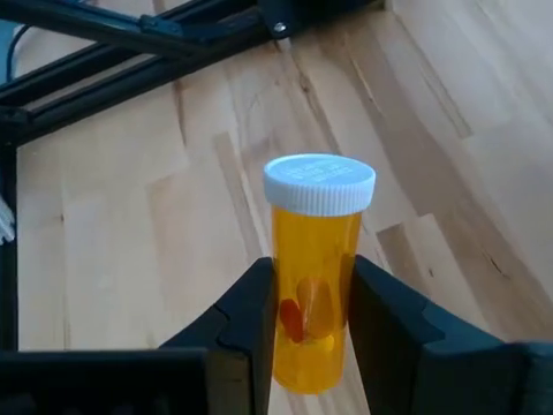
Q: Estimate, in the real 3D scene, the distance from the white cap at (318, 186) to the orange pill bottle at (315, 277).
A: Approximately 2.3 cm
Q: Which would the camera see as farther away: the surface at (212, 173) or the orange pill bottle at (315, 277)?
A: The surface at (212, 173)
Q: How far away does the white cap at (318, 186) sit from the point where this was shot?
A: Approximately 8.1 cm
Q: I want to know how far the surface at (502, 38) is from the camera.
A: Approximately 31.6 cm
